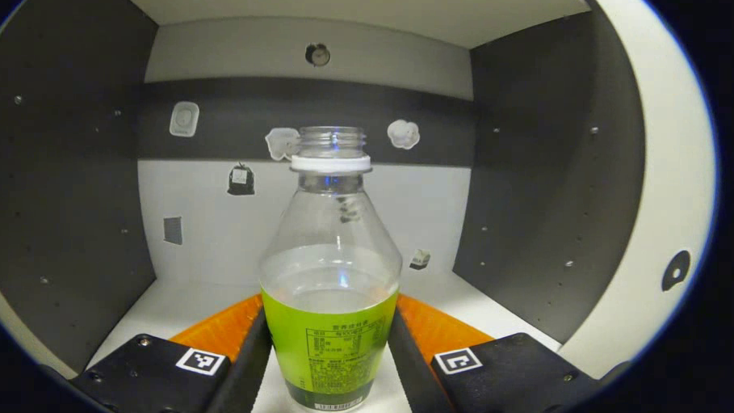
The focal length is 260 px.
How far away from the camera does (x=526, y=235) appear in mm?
279

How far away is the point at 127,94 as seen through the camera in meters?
0.17

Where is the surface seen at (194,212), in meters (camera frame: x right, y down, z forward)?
(-0.212, 0.014, 0.268)

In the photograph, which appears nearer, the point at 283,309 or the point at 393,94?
the point at 283,309

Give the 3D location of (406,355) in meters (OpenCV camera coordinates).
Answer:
(0.019, 0.071, 0.092)

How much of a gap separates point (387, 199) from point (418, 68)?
0.22m

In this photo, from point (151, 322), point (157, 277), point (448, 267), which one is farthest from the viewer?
point (448, 267)

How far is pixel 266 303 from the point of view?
103 millimetres

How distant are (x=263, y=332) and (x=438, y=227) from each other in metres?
0.33

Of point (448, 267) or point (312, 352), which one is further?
point (448, 267)

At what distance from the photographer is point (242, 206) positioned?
0.29 m

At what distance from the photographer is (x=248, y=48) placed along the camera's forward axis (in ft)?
0.79

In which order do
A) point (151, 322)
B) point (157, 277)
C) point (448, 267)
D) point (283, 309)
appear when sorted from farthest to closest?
point (448, 267)
point (157, 277)
point (151, 322)
point (283, 309)

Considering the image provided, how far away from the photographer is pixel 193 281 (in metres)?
0.29

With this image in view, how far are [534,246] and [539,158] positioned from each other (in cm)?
11.7

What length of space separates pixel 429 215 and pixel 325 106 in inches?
9.00

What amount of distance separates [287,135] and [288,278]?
23.6 centimetres

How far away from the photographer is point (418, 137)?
341 millimetres

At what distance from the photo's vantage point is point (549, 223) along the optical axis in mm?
243

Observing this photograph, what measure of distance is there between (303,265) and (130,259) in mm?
289

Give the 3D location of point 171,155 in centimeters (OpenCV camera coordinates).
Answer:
(-23.4, -6.5, 24.0)

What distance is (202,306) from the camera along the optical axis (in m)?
0.26
